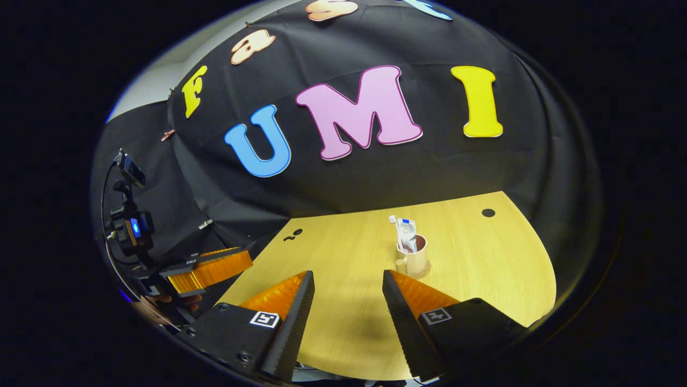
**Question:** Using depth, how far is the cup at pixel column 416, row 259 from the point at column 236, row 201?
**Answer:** Roughly 981 millimetres

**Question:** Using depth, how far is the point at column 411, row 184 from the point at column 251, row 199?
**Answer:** Roughly 796 millimetres

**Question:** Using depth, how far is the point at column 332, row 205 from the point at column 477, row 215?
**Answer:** Roughly 613 millimetres

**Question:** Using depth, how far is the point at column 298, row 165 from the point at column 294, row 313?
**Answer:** Roughly 663 millimetres

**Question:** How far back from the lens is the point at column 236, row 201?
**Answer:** Roughly 893 millimetres

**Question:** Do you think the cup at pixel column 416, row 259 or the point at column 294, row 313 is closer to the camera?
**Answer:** The point at column 294, row 313

